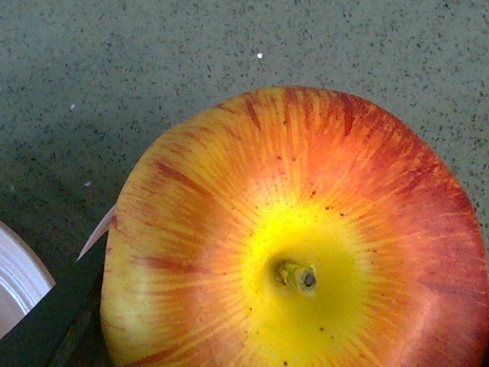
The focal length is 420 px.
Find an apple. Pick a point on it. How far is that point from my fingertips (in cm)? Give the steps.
Where the fingertips would meet: at (260, 228), depth ≈ 10.2 cm
Apple: at (297, 244), depth ≈ 6.9 cm
Forward = object depth − fingertip depth = 6.9 − 10.2 = -3.3 cm
Right of the fingertips ≈ 0.3 cm
Down from the fingertips ≈ -0.4 cm
Total distance = √(forward² + right² + down²) = √((-3.3)² + 0.3² + (-0.4)²) = 3.3 cm
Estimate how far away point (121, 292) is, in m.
0.065
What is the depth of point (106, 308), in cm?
6.8
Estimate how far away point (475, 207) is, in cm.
20.6
